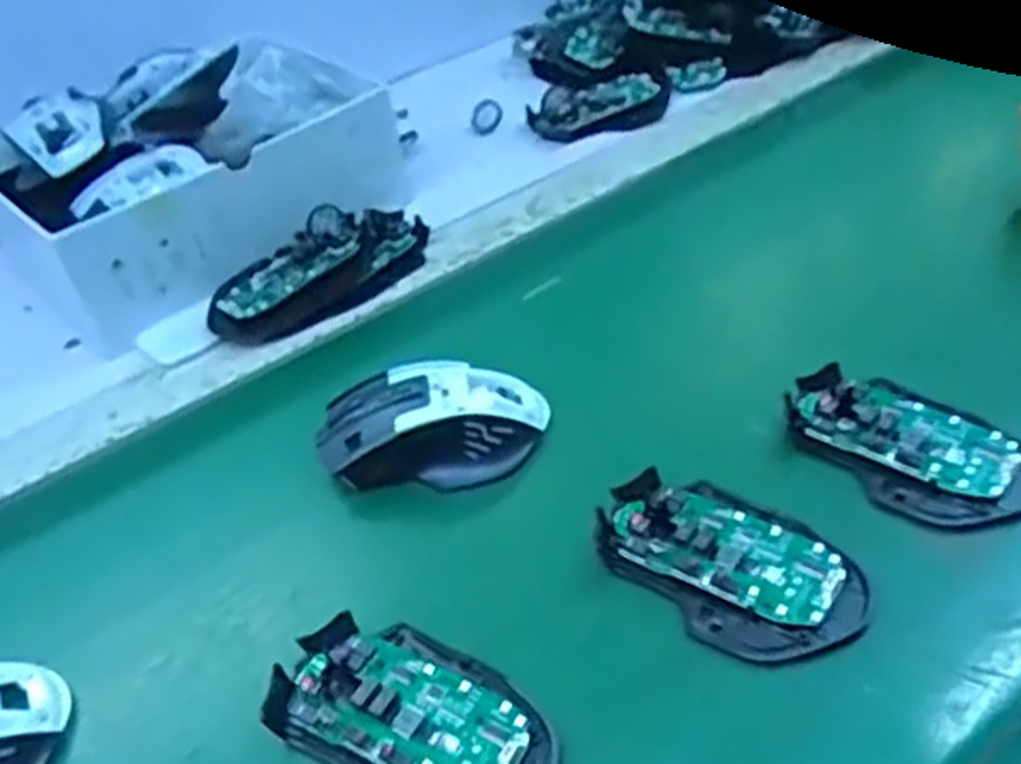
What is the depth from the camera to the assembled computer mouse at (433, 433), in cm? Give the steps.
Edges: (321, 425), (549, 425)
True span parallel to the image plane ~ 11.4 cm
Apparent span = 549 - 321 = 228 px
Focal length ~ 990 px
Distance from the camera = focal length * true span / apparent span = 990 * 11.4 / 228 = 49.5 cm
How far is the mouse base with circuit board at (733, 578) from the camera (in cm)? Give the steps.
Edges: (596, 509), (866, 627)
True span parallel to the image plane ~ 12.5 cm
Apparent span = sqrt((866 - 596)**2 + (627 - 509)**2) = 295 px
Distance from the camera = focal length * true span / apparent span = 990 * 12.5 / 295 = 41.9 cm
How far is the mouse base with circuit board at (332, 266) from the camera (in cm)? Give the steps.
Edges: (221, 340), (416, 215)
True span parallel to the image plane ~ 14.5 cm
Apparent span = sqrt((416 - 221)**2 + (340 - 215)**2) = 232 px
Distance from the camera = focal length * true span / apparent span = 990 * 14.5 / 232 = 61.9 cm
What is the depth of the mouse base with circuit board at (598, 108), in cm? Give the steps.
Edges: (526, 119), (670, 96)
True span parallel to the image plane ~ 11.2 cm
Apparent span = sqrt((670 - 526)**2 + (119 - 96)**2) = 146 px
Distance from the camera = focal length * true span / apparent span = 990 * 11.2 / 146 = 75.9 cm
